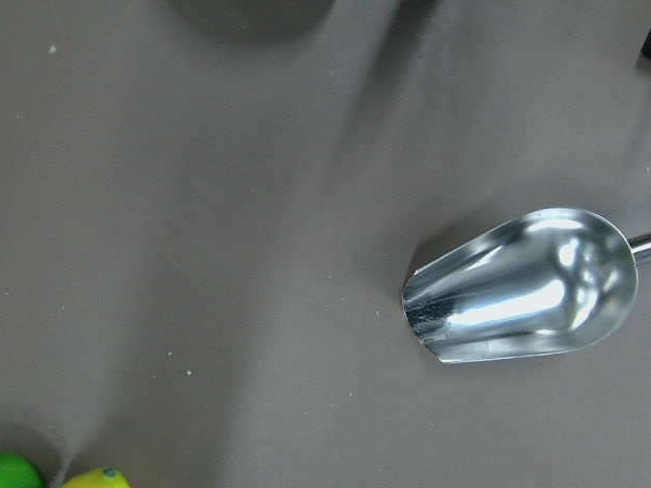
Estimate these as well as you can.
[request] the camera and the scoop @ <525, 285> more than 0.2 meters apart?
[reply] yes
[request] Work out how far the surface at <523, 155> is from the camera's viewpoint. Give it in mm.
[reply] 353 millimeters
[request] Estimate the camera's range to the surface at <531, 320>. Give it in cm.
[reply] 33.9 centimeters
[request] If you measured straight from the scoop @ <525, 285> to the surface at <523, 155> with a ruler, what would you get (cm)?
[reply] 9.5 centimeters
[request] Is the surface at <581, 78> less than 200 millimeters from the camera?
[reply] no
